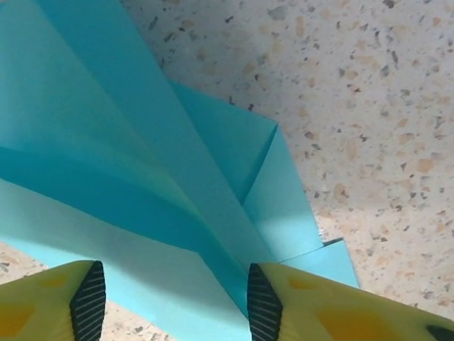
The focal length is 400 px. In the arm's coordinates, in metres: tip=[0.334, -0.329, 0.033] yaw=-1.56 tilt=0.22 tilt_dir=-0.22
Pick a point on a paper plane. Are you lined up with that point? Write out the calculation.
Paper plane: pixel (99, 134)
Spot straight below the gripper: (172, 238)
Error right in the image ≈ -0.020 m
Error up in the image ≈ 0.030 m
Image right, in the arm's axes = (cos(yaw), sin(yaw)) = (cos(-1.56), sin(-1.56)) = (0.011, -1.000)
Image up, in the arm's axes = (-sin(yaw), cos(yaw)) = (1.000, 0.011)
Move = error right × image right + error up × image up = -0.020 × (0.011, -1.000) + 0.030 × (1.000, 0.011) = (0.030, 0.020) m
Target = tip + move = (0.334, -0.329) + (0.030, 0.020) = (0.364, -0.309) m
Length of the move = √(0.030² + 0.020²) = 0.036 m
Lined up (within 0.02 m)? 0.036 ≥ 0.02, so no
